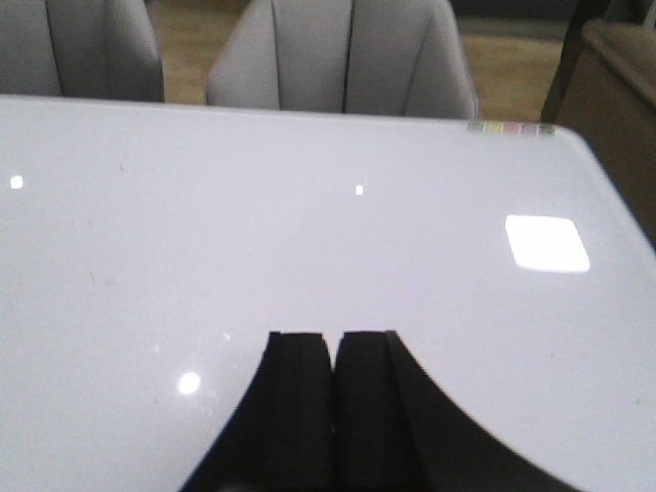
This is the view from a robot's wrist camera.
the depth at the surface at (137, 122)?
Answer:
roughly 78.1 cm
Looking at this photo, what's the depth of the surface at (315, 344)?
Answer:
roughly 11.0 cm
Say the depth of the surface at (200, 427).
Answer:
roughly 42.2 cm
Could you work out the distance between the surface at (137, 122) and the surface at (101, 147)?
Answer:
roughly 8.0 cm
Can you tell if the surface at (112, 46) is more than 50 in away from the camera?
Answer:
no
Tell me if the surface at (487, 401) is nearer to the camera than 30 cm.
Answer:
no
